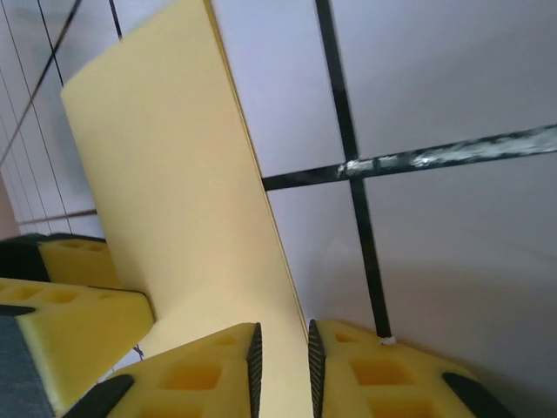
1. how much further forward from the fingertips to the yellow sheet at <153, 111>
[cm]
6.1 centimeters
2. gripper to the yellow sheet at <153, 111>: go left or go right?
left
